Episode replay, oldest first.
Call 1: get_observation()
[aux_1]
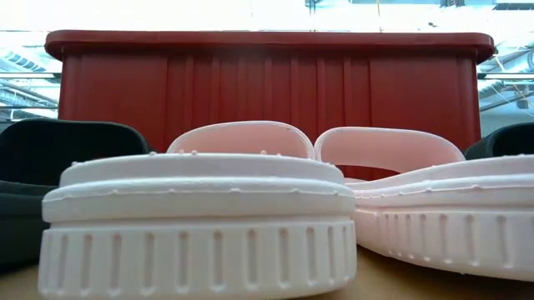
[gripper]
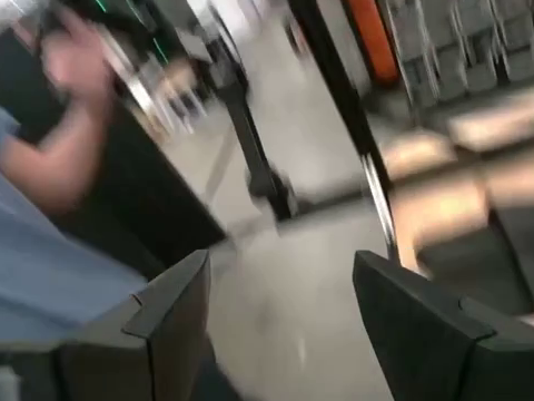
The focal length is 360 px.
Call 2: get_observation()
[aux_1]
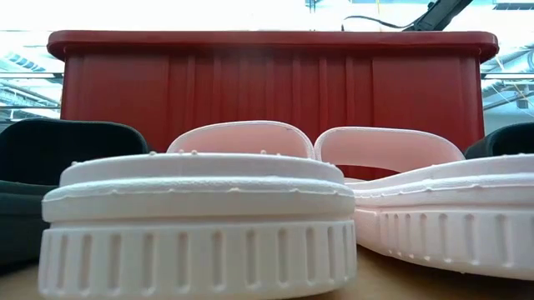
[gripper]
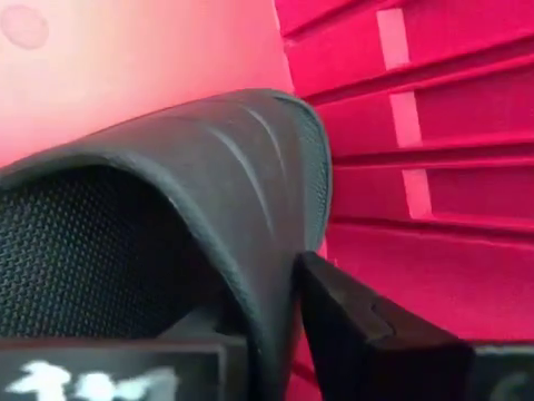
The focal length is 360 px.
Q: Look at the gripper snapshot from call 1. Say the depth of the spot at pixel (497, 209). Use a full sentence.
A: The spot at pixel (497, 209) lies at roughly 609 millimetres from the camera.
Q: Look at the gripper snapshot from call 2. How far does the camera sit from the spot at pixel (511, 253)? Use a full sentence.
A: The spot at pixel (511, 253) is at a depth of 121 millimetres.
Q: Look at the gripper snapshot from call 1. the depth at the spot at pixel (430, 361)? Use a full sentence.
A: From where the picture was taken, the spot at pixel (430, 361) is about 70 millimetres away.
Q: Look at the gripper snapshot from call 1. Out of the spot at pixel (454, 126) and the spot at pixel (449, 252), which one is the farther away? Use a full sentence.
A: Of the spot at pixel (454, 126) and the spot at pixel (449, 252), the camera is farther from the spot at pixel (454, 126).
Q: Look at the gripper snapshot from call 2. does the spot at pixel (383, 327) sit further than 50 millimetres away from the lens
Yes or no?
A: yes
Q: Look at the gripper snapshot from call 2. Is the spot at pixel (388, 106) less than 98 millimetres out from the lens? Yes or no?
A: no
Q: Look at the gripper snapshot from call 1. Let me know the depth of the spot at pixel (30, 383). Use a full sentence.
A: The picture puts the spot at pixel (30, 383) at a depth of 34 millimetres.
